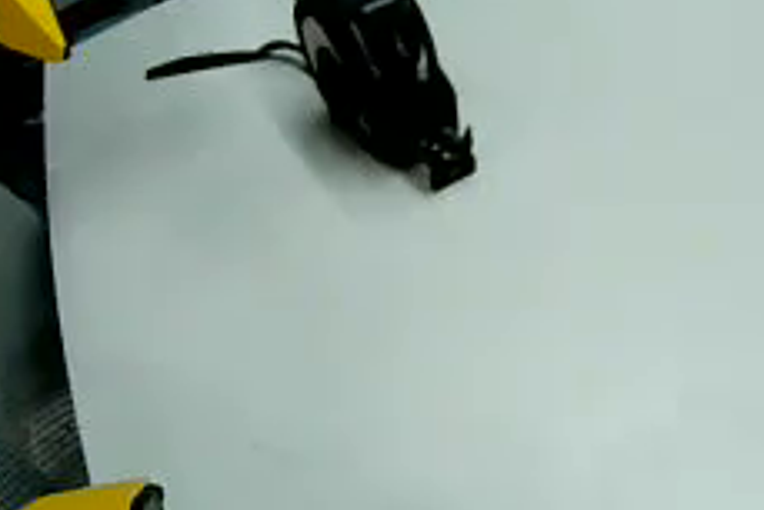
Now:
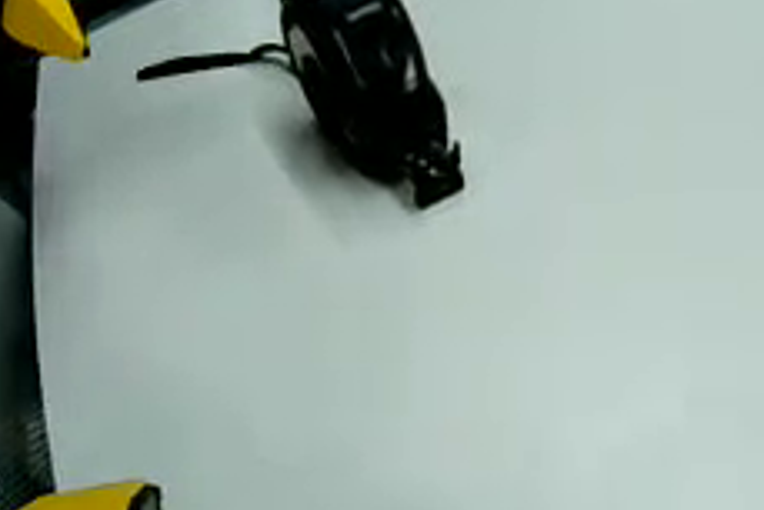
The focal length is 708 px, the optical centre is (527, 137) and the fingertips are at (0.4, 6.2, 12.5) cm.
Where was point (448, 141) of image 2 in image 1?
[459, 126]
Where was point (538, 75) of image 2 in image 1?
[541, 65]
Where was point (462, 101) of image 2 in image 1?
[469, 92]
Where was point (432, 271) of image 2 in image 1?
[437, 264]
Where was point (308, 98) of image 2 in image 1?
[321, 91]
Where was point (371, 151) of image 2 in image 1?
[385, 139]
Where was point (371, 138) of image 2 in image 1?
[385, 127]
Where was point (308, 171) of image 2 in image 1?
[322, 161]
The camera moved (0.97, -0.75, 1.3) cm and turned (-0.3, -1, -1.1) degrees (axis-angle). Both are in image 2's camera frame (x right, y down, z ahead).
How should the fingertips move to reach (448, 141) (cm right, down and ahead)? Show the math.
In image 1: (459, 126)
Lens distortion: small
With the camera's turn undone = (459, 126) rotated by (0.3, 1, 1.1) degrees = (472, 121)
Shift in x = 472 - 448 = 24 px
Pixels from centre = 472 - 527 = -55 px
Depth = (focal length * move right - pixels from centre * move ahead) / shift = (708 * 0.97 - (-55) * 1.3) / 24 = (686.76 - (-71.5)) / 24 = 758.26 / 24 = 31.6 cm
Right of the camera = (x - centre x) * depth / focal length = (448 - 527) * 31.6 / 708 = -3.5 cm
Down from the camera = (y - centre y) * depth / focal length = (141 - 137) * 31.6 / 708 = 0.2 cm
Offset = (right, down, depth) - fingertips = (-3.5, 0.2, 31.6) - (0.4, 6.2, 12.5) = (-3.9, -6.0, 19.1) cm
Is that point where the fingertips would close? no
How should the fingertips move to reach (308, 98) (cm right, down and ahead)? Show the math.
In image 1: (321, 91)
Lens distortion: small
With the camera's turn undone = (321, 91) rotated by (0.3, 1, 1.1) degrees = (335, 84)
Shift in x = 335 - 308 = 27 px
Pixels from centre = 335 - 527 = -192 px
Depth = (focal length * move right - pixels from centre * move ahead) / shift = (708 * 0.97 - (-192) * 1.3) / 27 = (686.76 - (-249.6)) / 27 = 936.36 / 27 = 34.7 cm
Right of the camera: about -11.1 cm
Down from the camera: about -2.0 cm
Offset = (right, down, depth) - fingertips = (-11.1, -2.0, 34.7) - (0.4, 6.2, 12.5) = (-11.5, -8.2, 22.2) cm
Is that point where the fingertips would close? no
